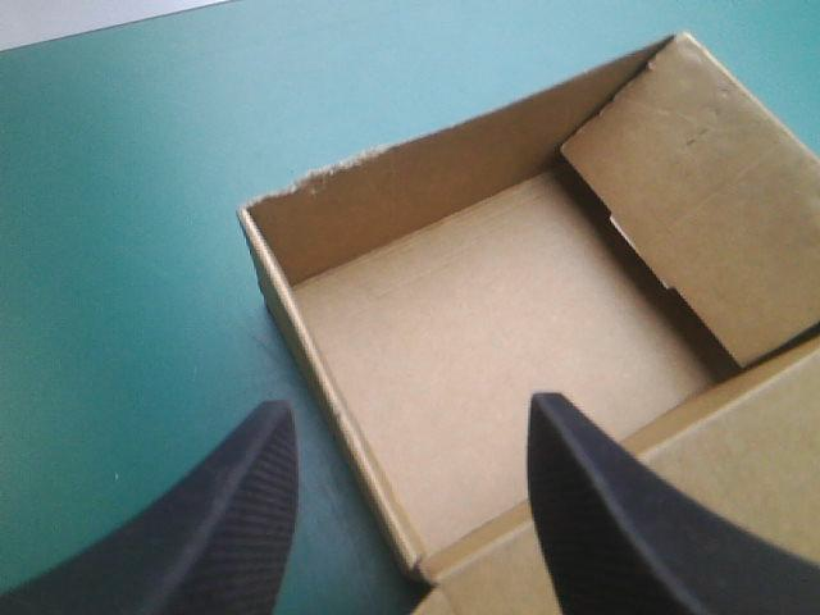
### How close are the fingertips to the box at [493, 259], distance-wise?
That's about 0.306 metres.

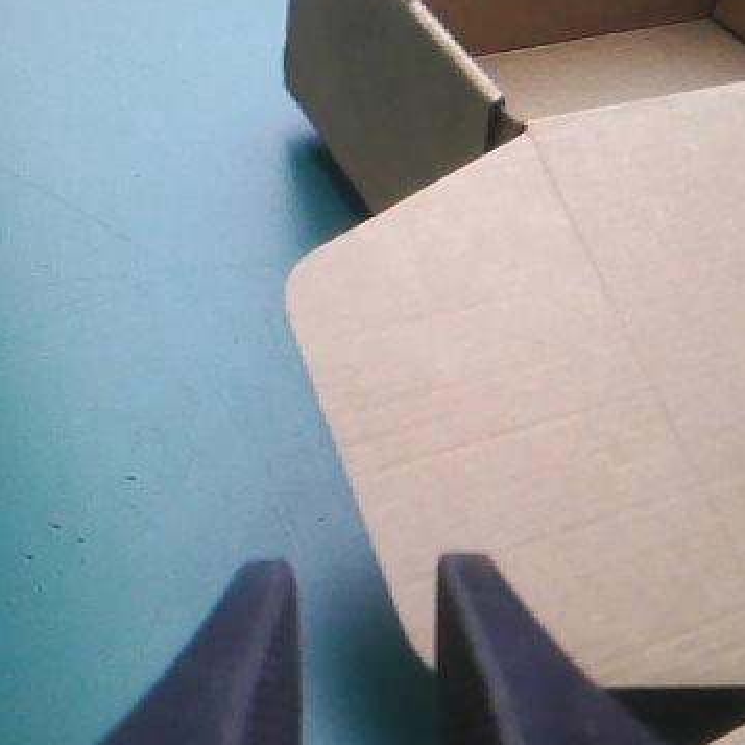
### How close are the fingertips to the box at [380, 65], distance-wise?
That's about 0.302 metres.

